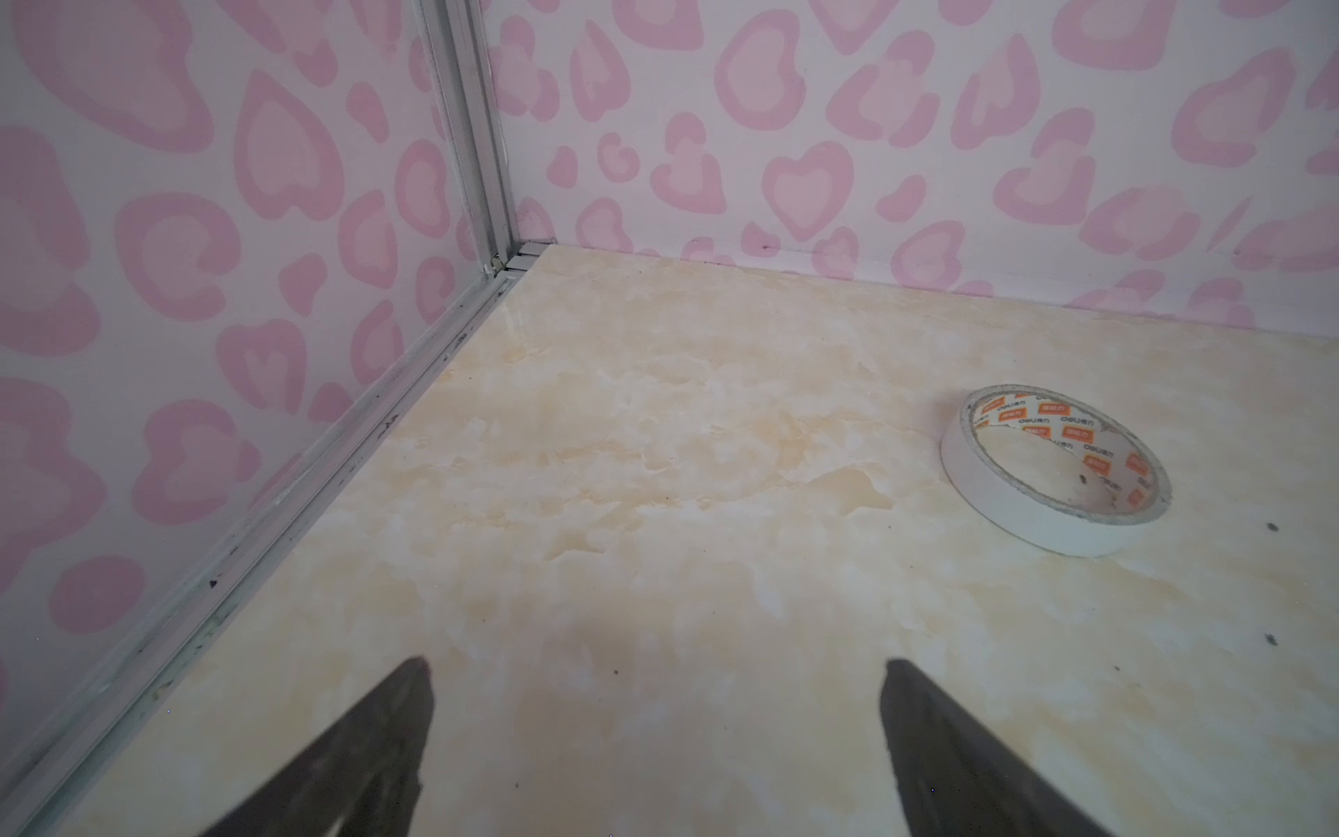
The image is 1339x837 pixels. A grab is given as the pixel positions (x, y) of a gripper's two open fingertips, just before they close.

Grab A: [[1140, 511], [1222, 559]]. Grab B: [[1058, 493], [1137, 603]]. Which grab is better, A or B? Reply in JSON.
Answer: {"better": "B", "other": "finger_hits_object"}

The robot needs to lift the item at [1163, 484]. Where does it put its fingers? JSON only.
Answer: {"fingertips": [[1090, 504], [1166, 550]]}

